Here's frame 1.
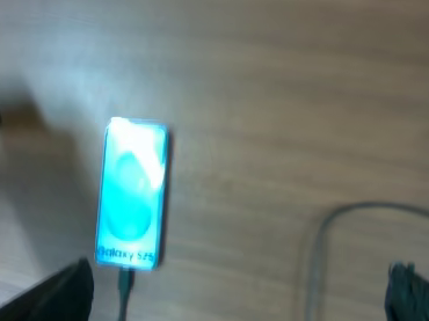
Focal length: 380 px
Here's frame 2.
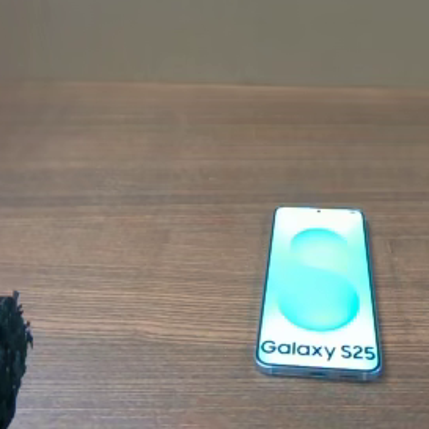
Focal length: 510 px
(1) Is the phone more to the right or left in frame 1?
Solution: left
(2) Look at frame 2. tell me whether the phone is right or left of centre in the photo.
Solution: right
